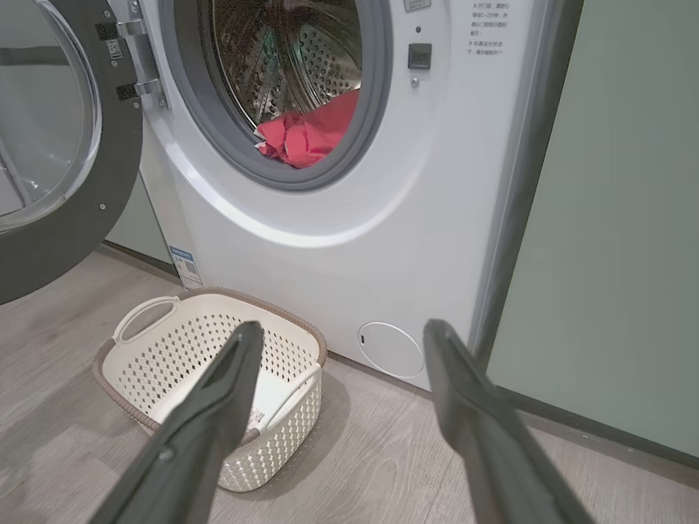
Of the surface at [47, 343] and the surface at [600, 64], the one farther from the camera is the surface at [47, 343].
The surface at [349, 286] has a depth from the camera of 60.6 cm.
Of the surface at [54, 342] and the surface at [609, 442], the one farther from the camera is the surface at [54, 342].
